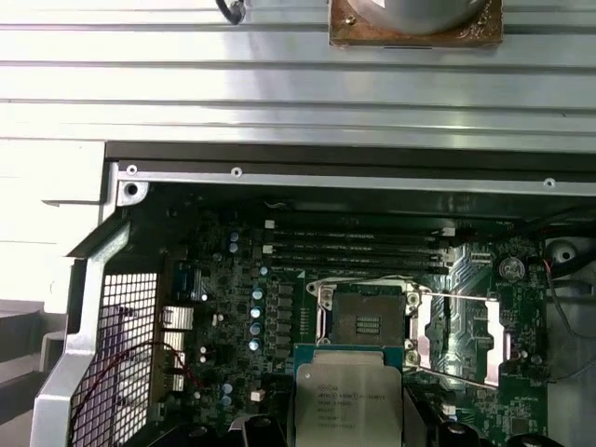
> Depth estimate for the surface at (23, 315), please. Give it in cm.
31.9cm.
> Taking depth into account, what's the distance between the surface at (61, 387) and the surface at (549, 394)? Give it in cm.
33.9cm.
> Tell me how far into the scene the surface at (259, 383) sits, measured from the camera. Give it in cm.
29.9cm.
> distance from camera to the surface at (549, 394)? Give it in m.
0.292m.
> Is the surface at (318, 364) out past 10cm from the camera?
Yes.
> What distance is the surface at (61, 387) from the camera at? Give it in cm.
16.5cm.
